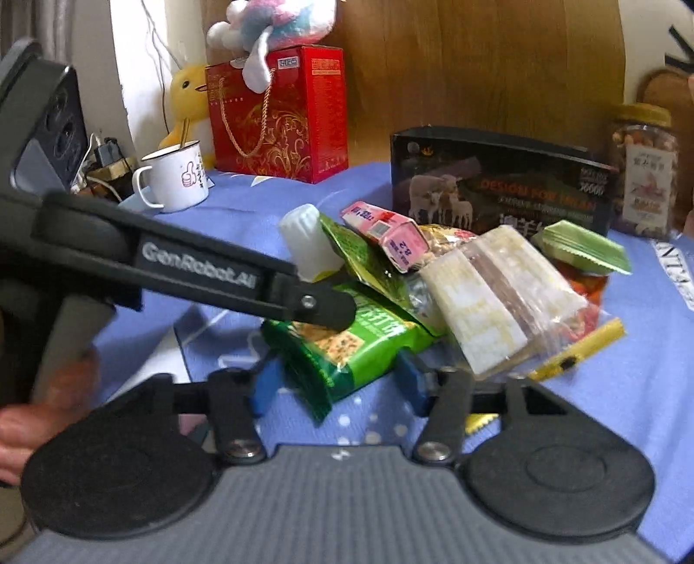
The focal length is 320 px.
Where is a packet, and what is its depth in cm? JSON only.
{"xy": [328, 365], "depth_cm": 14.1}
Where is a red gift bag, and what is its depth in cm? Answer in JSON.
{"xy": [287, 132], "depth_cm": 41.1}
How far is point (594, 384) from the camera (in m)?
0.126
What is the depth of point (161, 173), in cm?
36.7
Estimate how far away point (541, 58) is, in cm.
28.5
